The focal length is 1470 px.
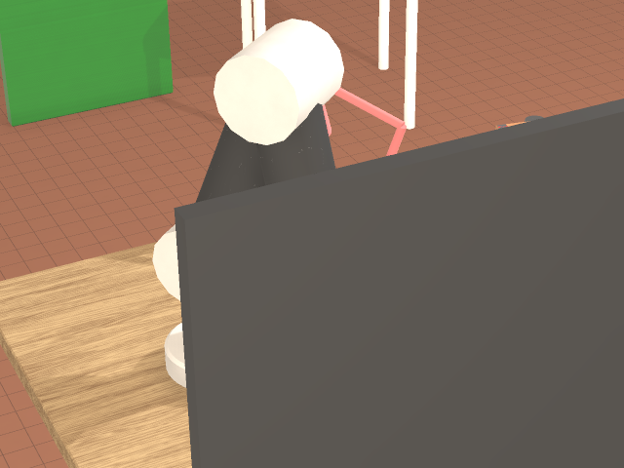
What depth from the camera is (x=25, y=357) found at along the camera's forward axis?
1812 millimetres

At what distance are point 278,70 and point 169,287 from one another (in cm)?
33.3

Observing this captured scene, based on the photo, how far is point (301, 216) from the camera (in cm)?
107.9

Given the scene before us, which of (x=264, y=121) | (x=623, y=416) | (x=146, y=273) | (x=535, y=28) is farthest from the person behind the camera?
(x=535, y=28)

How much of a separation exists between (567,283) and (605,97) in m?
2.81

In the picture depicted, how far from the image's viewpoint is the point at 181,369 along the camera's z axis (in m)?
1.74

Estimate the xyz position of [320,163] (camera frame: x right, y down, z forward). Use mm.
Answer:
(9, -74, 1540)

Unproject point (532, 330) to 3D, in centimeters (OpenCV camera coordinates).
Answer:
(18.6, 8.1, 124.3)

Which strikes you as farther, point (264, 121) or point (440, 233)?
point (264, 121)

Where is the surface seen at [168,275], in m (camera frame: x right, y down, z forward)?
(-0.165, 0.047, 1.689)

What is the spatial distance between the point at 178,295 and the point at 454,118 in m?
2.25

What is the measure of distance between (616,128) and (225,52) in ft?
10.32

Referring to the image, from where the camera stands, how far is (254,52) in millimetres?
1506

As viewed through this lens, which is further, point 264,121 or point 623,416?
point 264,121

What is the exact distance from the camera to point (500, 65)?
414.7 centimetres

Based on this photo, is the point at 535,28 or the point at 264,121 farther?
the point at 535,28

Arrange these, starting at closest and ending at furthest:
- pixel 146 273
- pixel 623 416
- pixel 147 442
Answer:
pixel 623 416, pixel 147 442, pixel 146 273

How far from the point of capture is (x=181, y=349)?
1761 mm

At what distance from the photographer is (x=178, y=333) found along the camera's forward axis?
1789mm

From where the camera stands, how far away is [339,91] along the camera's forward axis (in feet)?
6.47

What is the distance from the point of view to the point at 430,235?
1.14 meters

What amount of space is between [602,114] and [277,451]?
37.2cm

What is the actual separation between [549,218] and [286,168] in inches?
16.12
